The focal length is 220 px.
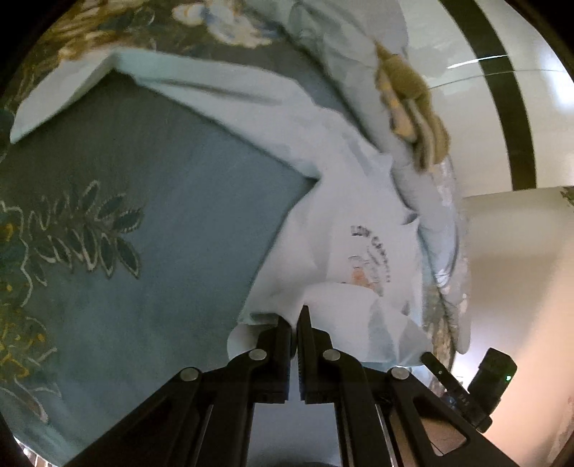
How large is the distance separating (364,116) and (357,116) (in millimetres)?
13

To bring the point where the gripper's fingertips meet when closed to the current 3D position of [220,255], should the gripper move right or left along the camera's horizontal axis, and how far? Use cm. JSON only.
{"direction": "left", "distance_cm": 5.3}

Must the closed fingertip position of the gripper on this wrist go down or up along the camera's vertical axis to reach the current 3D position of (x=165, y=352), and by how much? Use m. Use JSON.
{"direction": "down", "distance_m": 0.041}

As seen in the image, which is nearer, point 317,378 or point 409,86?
point 317,378

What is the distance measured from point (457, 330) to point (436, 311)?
1.206ft

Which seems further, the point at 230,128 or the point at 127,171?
the point at 230,128

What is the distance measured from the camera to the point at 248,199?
18.4 cm

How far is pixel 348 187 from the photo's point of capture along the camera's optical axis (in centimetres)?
26.5

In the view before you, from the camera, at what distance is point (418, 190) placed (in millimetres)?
382

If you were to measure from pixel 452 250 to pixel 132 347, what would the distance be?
772mm

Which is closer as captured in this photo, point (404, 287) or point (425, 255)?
point (404, 287)

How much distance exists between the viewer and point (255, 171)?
19.0 centimetres

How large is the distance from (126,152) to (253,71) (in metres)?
0.13

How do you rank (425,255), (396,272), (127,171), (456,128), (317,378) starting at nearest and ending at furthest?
(317,378) → (127,171) → (396,272) → (425,255) → (456,128)

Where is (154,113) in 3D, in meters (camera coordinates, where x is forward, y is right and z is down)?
(0.129, -0.110, -0.110)

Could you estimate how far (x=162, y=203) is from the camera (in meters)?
0.14

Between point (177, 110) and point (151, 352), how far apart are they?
0.19 meters

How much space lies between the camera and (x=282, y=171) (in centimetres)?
21.0

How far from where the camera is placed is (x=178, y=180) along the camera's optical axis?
0.474 feet

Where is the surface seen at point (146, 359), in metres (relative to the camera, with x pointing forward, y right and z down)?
(0.116, -0.101, 0.079)

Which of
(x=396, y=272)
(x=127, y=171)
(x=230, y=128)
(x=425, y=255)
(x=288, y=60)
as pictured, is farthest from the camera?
(x=425, y=255)

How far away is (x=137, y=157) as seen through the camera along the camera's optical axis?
4.85 inches

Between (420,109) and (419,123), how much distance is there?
0.03 m

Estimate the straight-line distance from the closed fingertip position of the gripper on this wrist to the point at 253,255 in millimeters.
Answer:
67

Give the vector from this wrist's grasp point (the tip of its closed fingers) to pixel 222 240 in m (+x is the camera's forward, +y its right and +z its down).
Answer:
(0.036, -0.052, -0.040)

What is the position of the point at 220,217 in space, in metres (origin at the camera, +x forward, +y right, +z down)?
(0.166, -0.054, -0.023)

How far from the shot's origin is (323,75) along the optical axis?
10.67 inches
